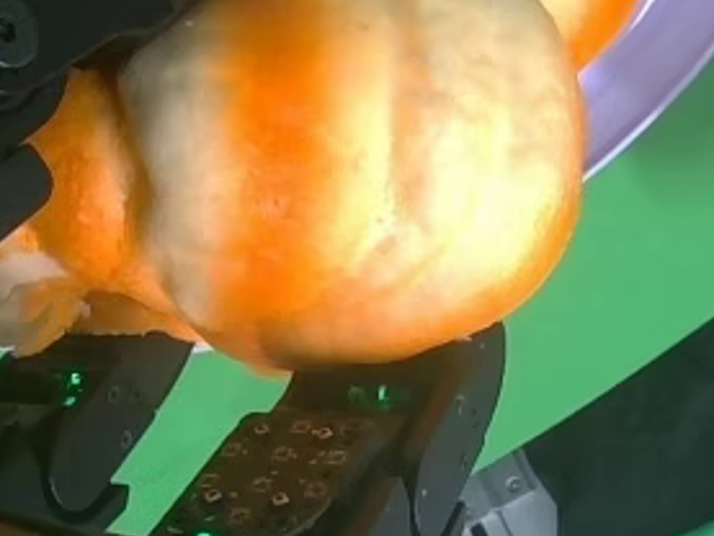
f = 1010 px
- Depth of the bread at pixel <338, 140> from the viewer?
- 9.7 centimeters
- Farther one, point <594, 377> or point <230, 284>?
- Point <594, 377>
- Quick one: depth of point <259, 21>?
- 9.6 centimeters
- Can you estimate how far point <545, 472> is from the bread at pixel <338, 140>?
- 71.7 centimeters
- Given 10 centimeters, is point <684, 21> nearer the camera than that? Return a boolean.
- False
